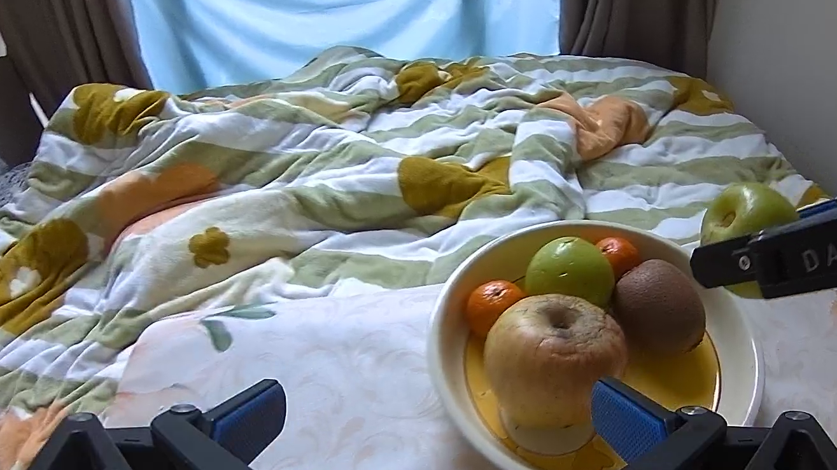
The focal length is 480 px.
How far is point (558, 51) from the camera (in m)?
1.370
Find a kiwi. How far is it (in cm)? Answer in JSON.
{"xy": [661, 304], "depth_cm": 24.8}
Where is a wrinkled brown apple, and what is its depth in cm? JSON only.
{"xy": [556, 359], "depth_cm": 19.9}
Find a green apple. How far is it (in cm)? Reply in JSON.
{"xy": [568, 267], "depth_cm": 26.1}
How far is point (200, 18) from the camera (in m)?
1.141
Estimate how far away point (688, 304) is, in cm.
24.7
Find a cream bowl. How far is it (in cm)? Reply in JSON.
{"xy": [753, 346], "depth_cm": 22.7}
